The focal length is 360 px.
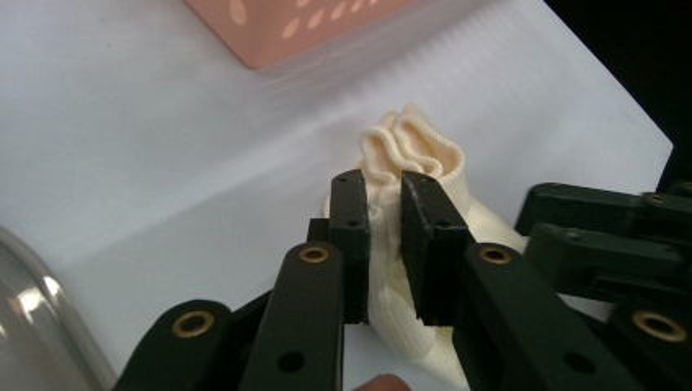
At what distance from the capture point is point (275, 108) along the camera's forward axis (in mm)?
147

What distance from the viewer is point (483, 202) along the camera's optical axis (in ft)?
0.590

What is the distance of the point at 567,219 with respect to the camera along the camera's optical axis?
5.32 inches

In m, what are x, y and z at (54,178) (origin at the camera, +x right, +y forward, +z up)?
(-0.085, 0.102, 0.005)

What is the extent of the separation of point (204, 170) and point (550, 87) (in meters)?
0.261

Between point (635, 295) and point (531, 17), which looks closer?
point (635, 295)

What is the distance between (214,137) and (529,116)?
203mm

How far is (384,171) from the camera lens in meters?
0.110

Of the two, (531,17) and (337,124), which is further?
(531,17)

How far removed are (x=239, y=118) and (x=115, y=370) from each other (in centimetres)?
9.1

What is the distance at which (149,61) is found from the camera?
0.429ft

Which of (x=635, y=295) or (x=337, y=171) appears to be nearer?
(x=635, y=295)

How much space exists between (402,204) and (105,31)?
0.124 metres

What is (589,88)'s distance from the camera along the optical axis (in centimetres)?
29.8

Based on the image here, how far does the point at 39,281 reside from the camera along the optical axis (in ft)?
0.295

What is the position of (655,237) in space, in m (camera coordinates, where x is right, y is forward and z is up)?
(0.123, 0.140, -0.017)

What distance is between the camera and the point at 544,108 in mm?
248

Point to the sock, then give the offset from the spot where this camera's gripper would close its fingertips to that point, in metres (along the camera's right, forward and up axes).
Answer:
(416, 147), offset (0.014, 0.004, 0.023)
